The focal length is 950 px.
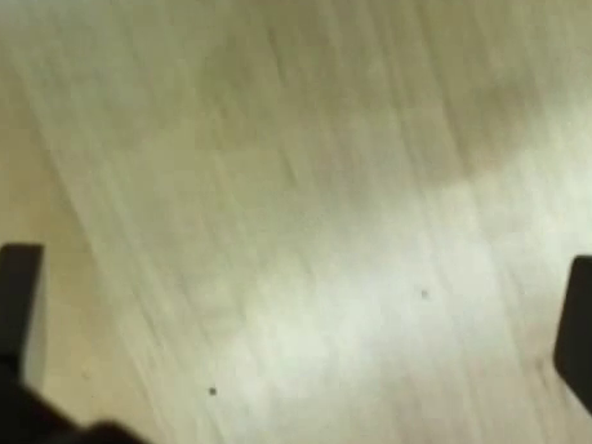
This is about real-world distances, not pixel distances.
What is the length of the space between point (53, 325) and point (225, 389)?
0.139 feet

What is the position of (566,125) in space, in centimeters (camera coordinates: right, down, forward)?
(5.4, -2.0, 20.4)

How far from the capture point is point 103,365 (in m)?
0.218

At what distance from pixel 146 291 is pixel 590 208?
0.313 ft

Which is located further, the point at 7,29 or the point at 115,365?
the point at 115,365

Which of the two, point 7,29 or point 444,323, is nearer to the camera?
point 7,29

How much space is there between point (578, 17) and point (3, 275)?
4.88 inches

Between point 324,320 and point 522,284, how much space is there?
0.140 feet

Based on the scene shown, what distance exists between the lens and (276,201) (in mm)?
207

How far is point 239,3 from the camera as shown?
7.59 inches

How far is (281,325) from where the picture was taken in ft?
0.709

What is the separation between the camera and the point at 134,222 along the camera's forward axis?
8.15 inches

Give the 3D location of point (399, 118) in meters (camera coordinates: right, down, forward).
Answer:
(0.021, -0.022, 0.202)

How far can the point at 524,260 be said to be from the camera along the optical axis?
21.3 cm

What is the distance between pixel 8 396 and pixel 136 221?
99mm

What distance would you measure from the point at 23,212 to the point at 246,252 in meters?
0.051

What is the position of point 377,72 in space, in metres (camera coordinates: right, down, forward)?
(0.016, -0.031, 0.198)

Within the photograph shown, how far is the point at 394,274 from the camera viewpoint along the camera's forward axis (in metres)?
0.213

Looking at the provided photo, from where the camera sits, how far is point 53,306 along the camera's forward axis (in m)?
0.213

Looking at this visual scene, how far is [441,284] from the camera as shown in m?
0.214
